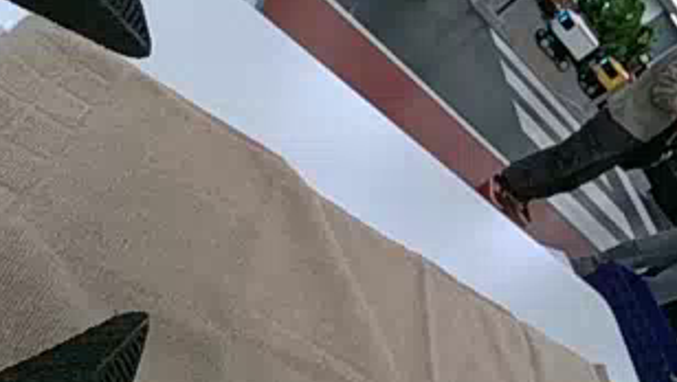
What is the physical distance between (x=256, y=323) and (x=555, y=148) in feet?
9.296

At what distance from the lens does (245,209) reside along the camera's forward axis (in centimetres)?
38.1

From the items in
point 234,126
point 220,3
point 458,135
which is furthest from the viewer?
point 458,135

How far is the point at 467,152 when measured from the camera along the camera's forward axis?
3187 millimetres

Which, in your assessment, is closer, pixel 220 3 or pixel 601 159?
pixel 220 3

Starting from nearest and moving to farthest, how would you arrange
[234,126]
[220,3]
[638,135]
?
[234,126] < [220,3] < [638,135]

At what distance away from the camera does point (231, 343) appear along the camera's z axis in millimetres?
308

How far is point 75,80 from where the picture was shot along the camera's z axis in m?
0.334

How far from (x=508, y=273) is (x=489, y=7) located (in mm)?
6924

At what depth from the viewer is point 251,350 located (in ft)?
1.036

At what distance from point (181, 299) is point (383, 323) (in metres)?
0.189

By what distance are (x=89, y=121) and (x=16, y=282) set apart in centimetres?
12.5

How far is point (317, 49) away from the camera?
2.481 meters

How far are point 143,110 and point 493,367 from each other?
16.63 inches

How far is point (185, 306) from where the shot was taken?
0.988 ft

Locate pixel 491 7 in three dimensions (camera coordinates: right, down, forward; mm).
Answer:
(2212, -2660, 6809)

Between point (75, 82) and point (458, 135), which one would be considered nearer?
point (75, 82)

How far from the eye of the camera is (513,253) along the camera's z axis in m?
0.687

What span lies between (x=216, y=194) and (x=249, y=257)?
0.056 metres

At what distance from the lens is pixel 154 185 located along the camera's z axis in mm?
334

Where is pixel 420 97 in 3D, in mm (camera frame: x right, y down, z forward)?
(546, -620, 3144)

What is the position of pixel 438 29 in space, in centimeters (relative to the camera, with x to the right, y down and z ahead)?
(92.8, -150.0, 438.1)

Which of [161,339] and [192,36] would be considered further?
[192,36]
